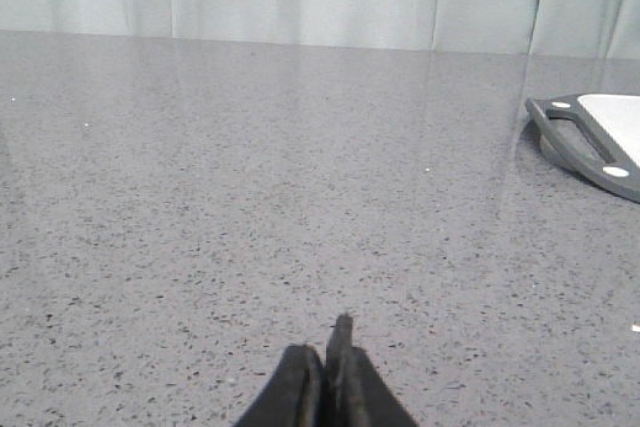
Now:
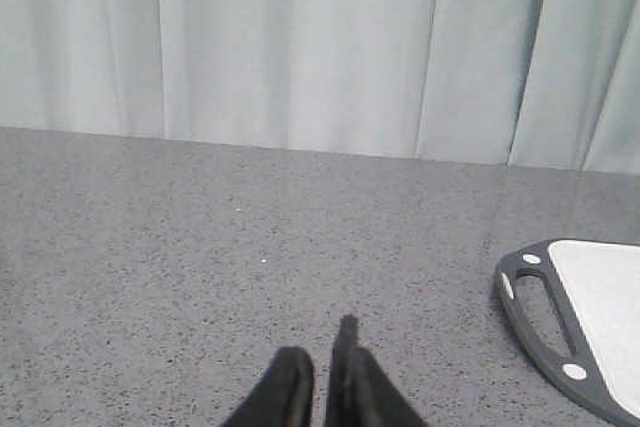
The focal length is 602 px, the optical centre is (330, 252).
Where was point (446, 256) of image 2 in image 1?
[469, 108]
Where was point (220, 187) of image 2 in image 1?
[231, 68]
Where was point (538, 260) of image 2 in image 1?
[568, 105]
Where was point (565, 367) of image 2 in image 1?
[606, 168]
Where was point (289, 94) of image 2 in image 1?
out of view
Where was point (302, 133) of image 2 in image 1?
[313, 28]
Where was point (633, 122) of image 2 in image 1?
out of view
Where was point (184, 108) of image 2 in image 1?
[191, 4]
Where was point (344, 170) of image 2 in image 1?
[358, 59]
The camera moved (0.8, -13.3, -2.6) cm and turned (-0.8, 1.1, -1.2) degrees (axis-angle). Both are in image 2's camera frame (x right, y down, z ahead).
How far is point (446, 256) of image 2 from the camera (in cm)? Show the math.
In image 1: (469, 108)
Lens distortion: small
Corrected for the turn = (469, 108) rotated by (0.8, -1.1, 1.2) degrees = (460, 103)
Parallax in y = 103 - 256 = -153 px
Pixels from centre = 103 - 252 = -149 px
Depth = (focal length * move down - pixels from centre * move ahead) / parallax = (602 * (-13.3) - (-149) * (-2.6)) / (-153) = (-8006.6 - 387.4) / (-153) = -8394 / (-153) = 54.9 cm
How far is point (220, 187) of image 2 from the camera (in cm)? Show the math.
In image 1: (231, 68)
Lens distortion: small
Corrected for the turn = (231, 68) rotated by (0.8, -1.1, 1.2) degrees = (223, 56)
Parallax in y = 56 - 187 = -131 px
Pixels from centre = 56 - 252 = -196 px
Depth = (focal length * move down - pixels from centre * move ahead) / parallax = (602 * (-13.3) - (-196) * (-2.6)) / (-131) = (-8006.6 - 509.6) / (-131) = -8516.2 / (-131) = 65.0 cm
